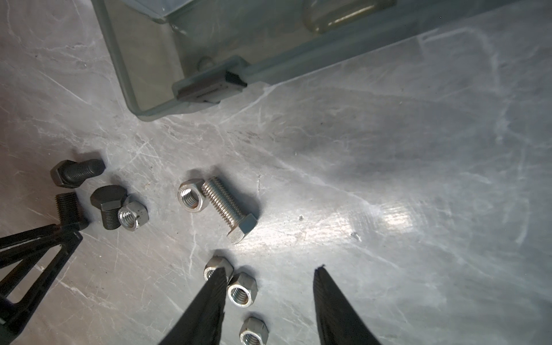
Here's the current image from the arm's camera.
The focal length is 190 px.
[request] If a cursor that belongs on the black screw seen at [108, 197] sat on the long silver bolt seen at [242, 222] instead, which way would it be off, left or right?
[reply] Right
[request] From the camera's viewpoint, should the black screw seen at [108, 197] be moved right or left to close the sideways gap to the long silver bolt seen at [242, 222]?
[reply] Right
